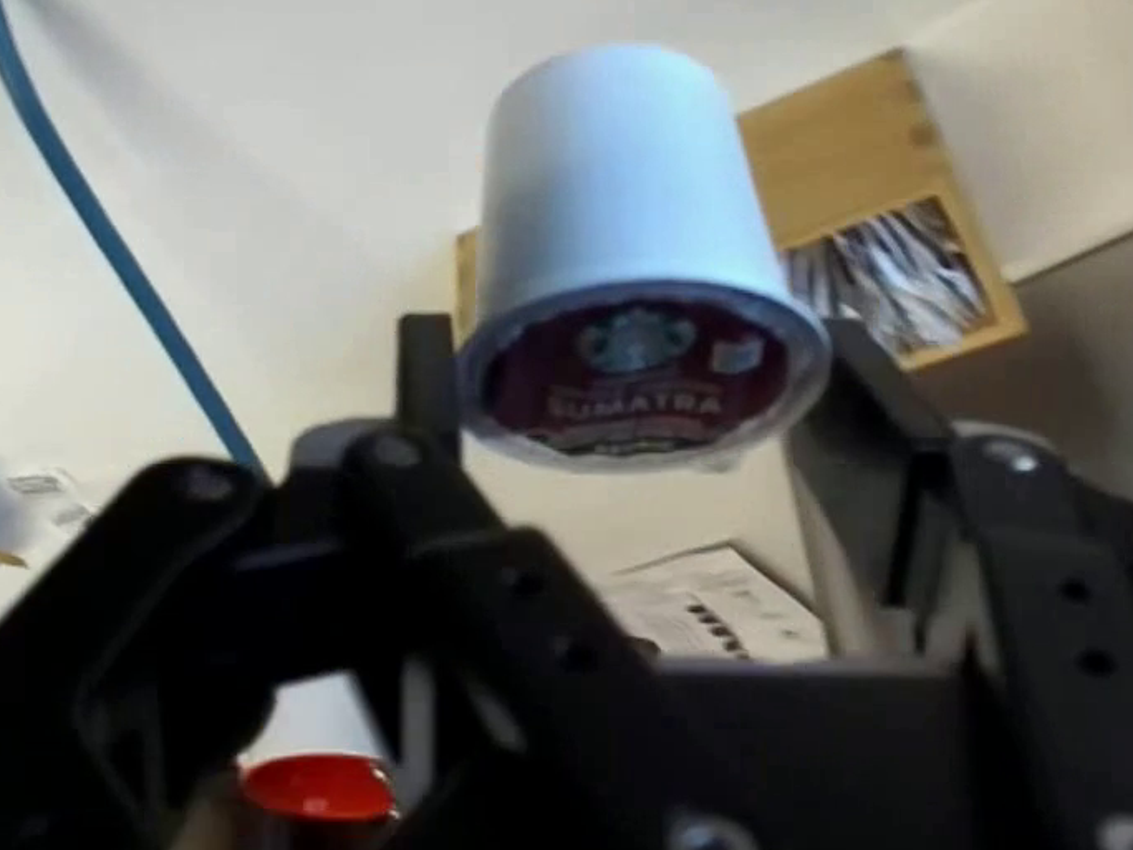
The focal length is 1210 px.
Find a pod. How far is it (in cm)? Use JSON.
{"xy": [628, 184], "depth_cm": 15.7}
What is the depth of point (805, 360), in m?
0.155
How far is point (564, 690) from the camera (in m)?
0.085
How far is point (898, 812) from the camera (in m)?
0.082
